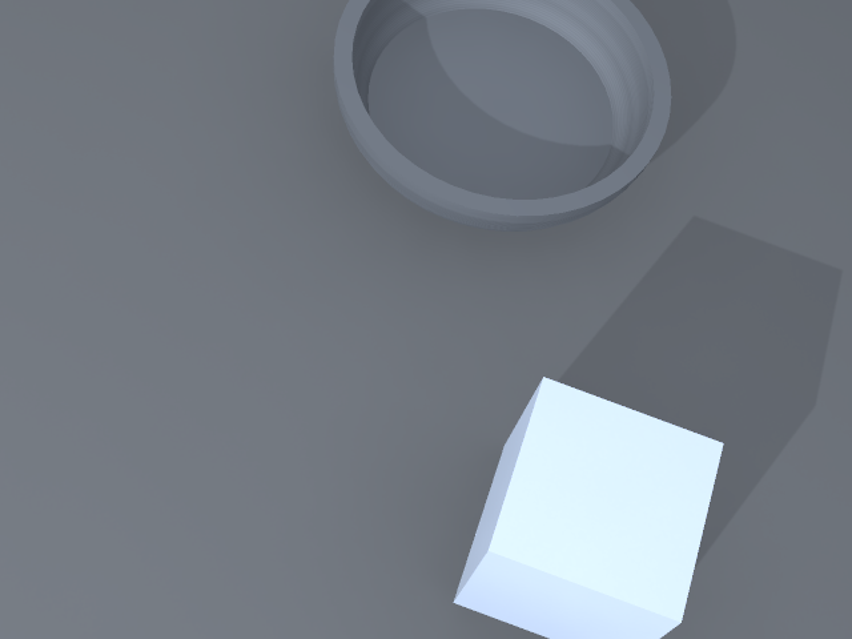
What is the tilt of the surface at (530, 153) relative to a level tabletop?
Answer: About 0 degrees.
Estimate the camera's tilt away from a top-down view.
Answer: About 28 degrees.
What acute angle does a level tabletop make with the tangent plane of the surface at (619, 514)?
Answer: About 0 degrees.
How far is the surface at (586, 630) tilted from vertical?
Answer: About 0 degrees.
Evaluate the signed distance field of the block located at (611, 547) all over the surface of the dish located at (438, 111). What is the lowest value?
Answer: About 45 millimeters.
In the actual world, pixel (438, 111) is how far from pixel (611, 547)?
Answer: About 122 millimeters.
